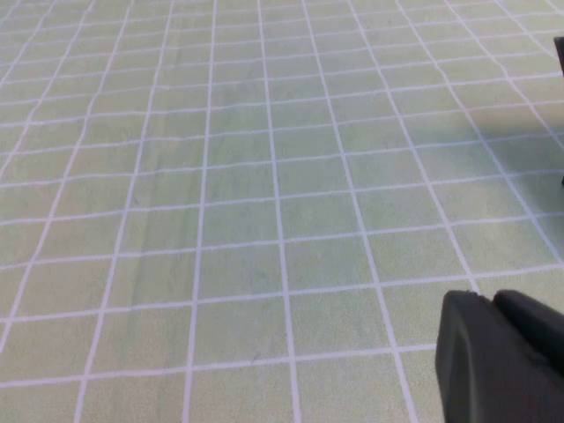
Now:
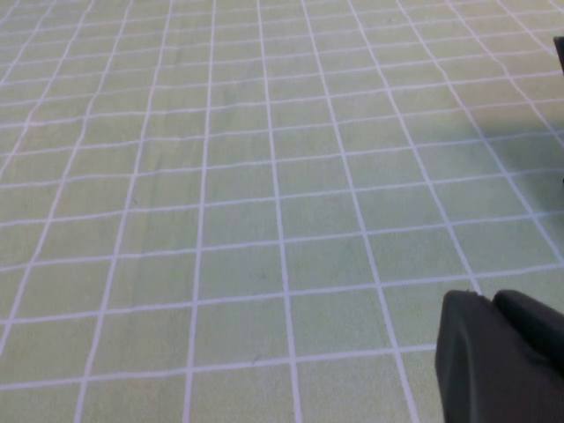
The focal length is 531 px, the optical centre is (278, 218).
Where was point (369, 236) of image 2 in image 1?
[369, 236]
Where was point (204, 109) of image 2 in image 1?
[205, 109]
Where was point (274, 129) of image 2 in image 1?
[274, 130]
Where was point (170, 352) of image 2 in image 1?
[170, 351]
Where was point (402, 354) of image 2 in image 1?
[401, 354]
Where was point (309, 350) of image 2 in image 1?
[308, 349]
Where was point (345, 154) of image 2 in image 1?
[344, 155]
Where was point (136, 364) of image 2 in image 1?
[136, 362]
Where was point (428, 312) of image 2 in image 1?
[427, 312]
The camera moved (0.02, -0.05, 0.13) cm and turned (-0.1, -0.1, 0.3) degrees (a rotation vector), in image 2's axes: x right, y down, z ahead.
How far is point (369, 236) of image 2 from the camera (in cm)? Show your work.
In image 1: (369, 236)
Lens distortion: small
With the camera's turn undone = (369, 236) rotated by (0.1, 0.1, -0.3) degrees = (370, 235)
Parallax in x = 370 − 369 = 1 px, too small to triangulate
Depth ≈ 31.2 cm
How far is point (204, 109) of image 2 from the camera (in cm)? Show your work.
In image 1: (205, 109)
Lens distortion: small
With the camera's turn undone = (205, 109) rotated by (0.1, 0.1, -0.3) degrees = (205, 108)
Parallax in x = 205 − 204 = 1 px, too small to triangulate
Depth ≈ 44.0 cm
